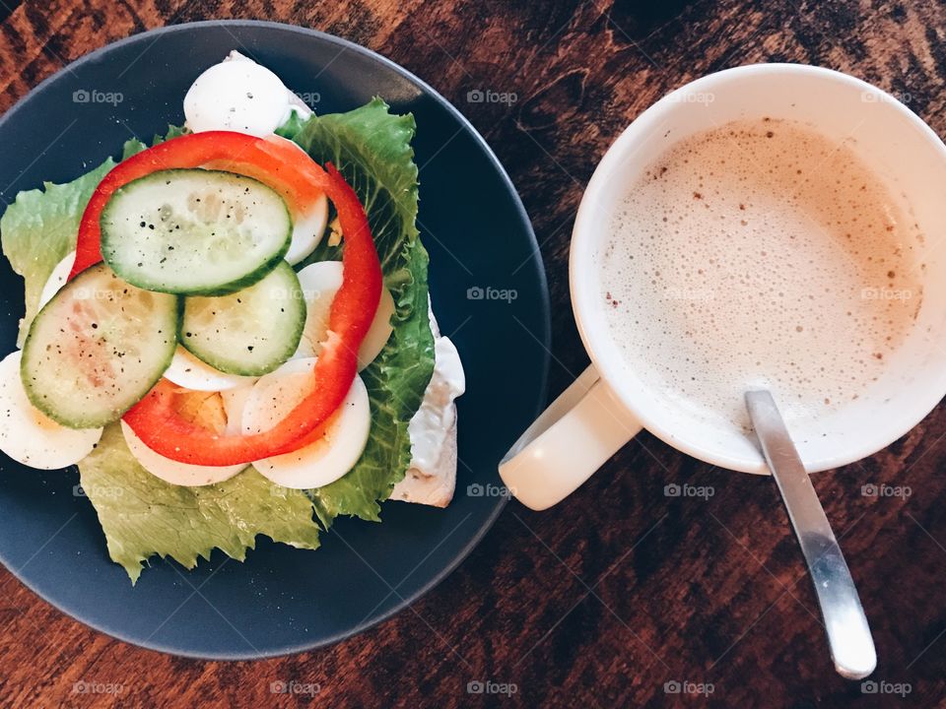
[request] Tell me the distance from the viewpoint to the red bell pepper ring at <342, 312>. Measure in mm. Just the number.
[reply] 356
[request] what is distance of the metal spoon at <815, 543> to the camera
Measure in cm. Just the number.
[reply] 30.1
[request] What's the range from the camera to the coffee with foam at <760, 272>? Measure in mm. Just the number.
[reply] 327
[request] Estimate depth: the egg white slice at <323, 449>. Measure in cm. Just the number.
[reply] 36.1
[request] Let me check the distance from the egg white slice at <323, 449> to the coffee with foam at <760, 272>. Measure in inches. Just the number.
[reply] 5.2
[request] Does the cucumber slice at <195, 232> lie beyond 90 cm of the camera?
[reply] no
